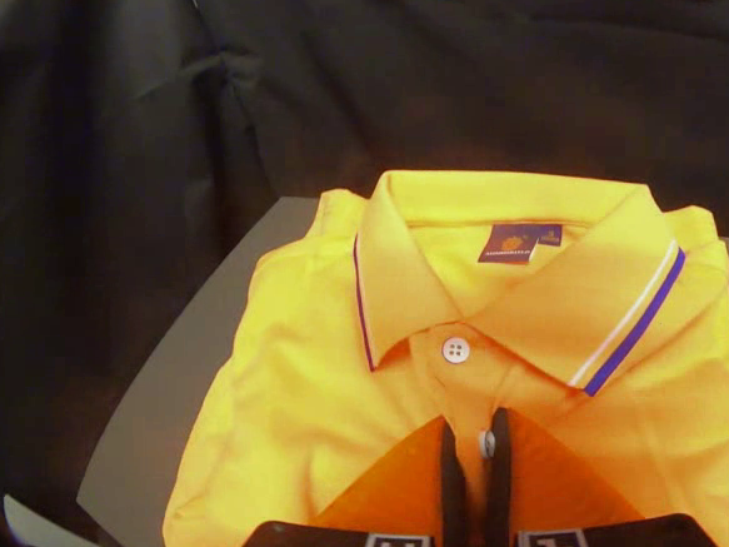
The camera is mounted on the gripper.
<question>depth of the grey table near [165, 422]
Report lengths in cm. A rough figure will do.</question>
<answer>22 centimetres</answer>
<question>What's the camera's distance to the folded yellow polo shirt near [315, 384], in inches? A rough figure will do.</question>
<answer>7 inches</answer>
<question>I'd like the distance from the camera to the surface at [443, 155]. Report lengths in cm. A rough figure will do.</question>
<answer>68 centimetres</answer>
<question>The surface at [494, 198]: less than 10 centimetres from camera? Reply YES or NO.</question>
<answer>NO</answer>
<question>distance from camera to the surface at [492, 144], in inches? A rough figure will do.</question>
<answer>24 inches</answer>
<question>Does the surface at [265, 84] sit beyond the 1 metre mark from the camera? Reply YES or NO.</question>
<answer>NO</answer>
